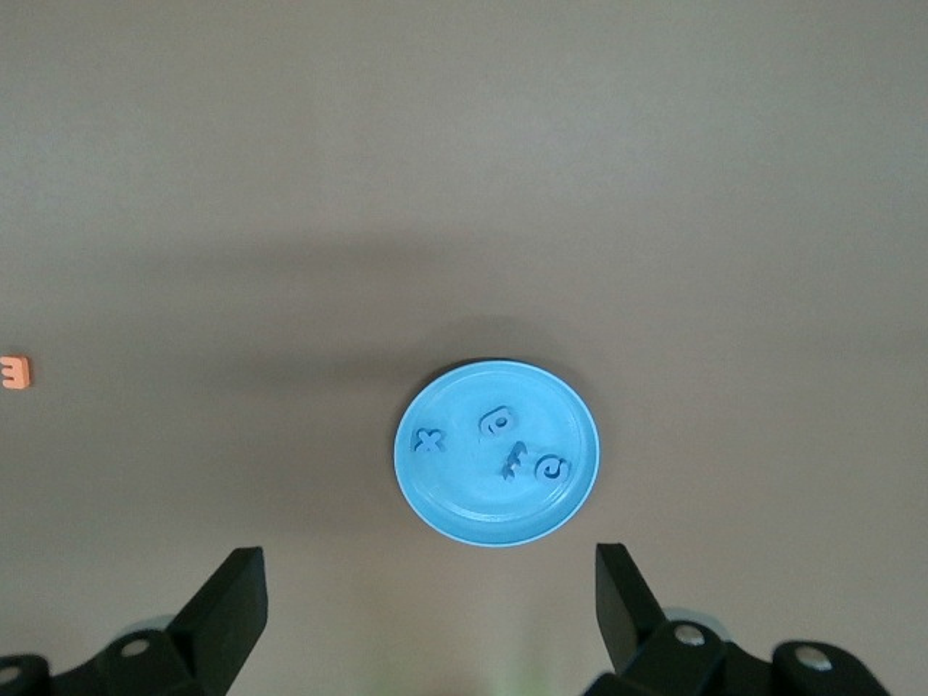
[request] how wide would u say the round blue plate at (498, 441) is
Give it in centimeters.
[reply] 19.6 cm
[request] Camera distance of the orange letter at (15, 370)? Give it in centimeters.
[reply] 53.4 cm
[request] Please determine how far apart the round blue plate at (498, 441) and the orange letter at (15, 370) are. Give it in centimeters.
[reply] 47.1 cm
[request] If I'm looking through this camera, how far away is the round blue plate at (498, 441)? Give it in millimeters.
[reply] 559 mm
